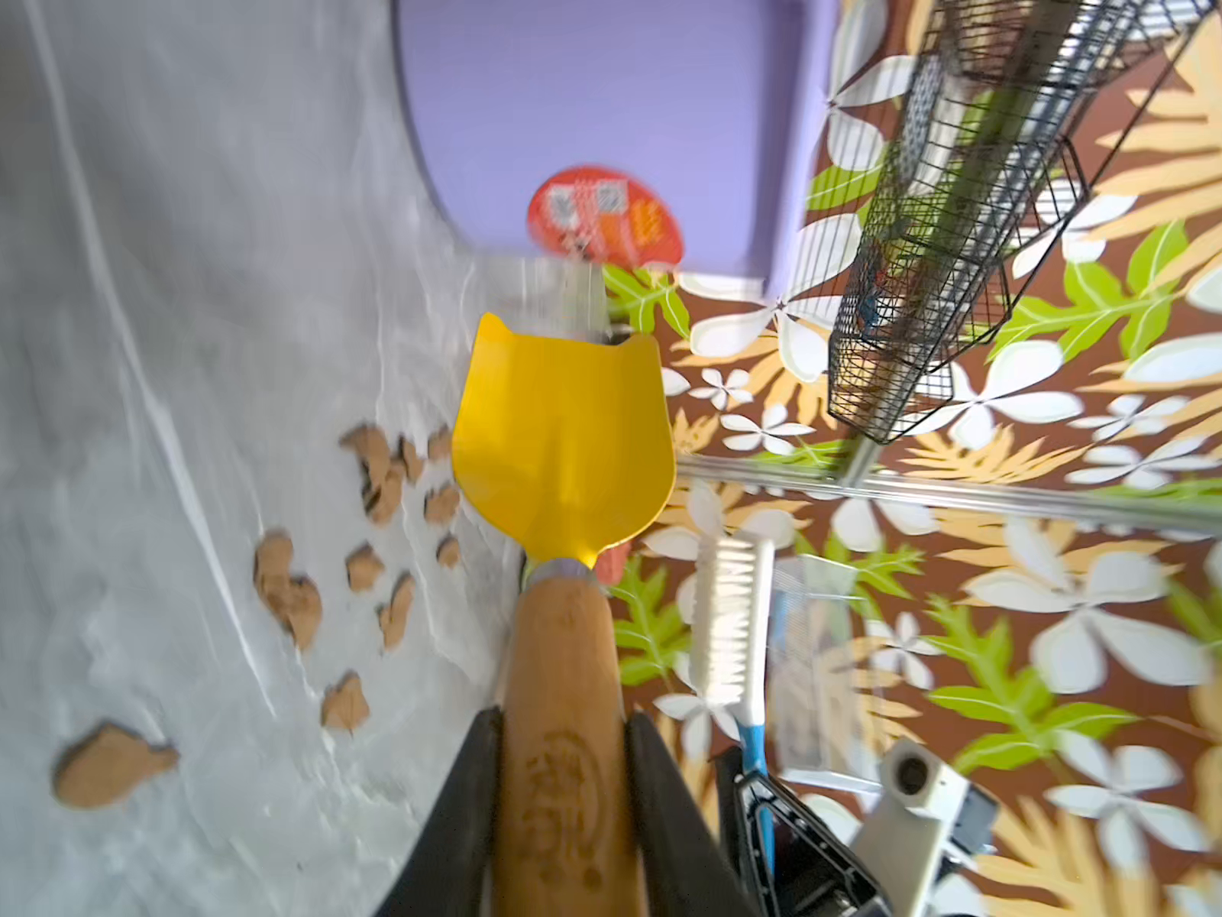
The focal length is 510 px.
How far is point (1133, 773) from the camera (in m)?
0.65
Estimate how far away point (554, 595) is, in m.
0.10
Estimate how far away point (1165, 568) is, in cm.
76.6
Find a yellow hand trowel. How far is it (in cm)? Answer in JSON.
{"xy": [564, 447], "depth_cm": 16.0}
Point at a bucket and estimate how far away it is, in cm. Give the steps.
Location: (615, 128)
Edges: (416, 147), (815, 147)
Size in the image = 815 - 416 = 399 px
Physical size ≈ 17.0 cm
Distance = focal length × physical size / size in the image = 510 × 17.0 / 399 = 21.7 cm
